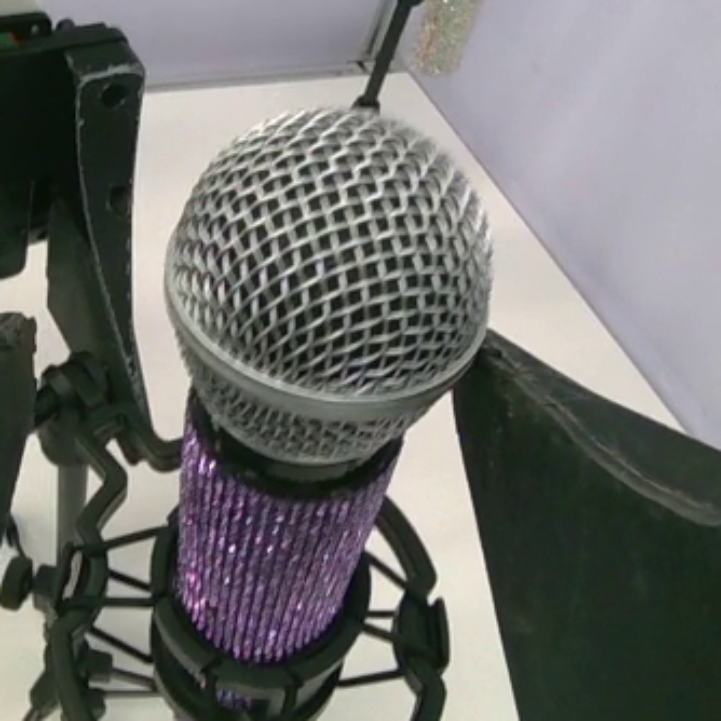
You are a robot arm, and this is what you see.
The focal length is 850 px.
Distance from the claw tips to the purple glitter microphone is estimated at 4.0 cm.
